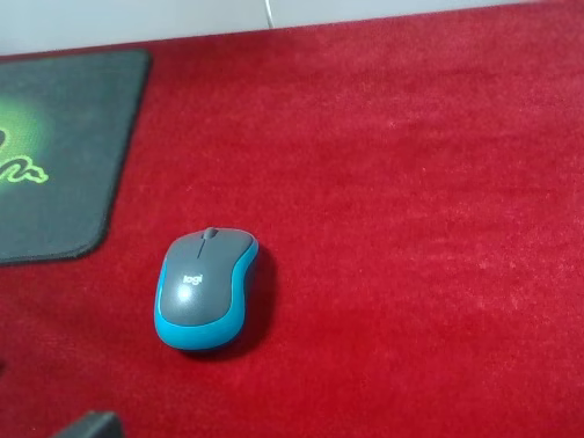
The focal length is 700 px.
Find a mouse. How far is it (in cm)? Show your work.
Location: (206, 265)
Opposite edges: (159, 280), (246, 296)
Apparent size = sqrt((246 - 159)^2 + (296 - 280)^2) = 88 px
Physical size ≈ 5.4 cm
Depth = focal length * physical size / apparent size = 700 * 5.4 / 88 = 43.0 cm
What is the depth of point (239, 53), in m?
0.626
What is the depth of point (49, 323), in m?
0.456
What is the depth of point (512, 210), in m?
0.476
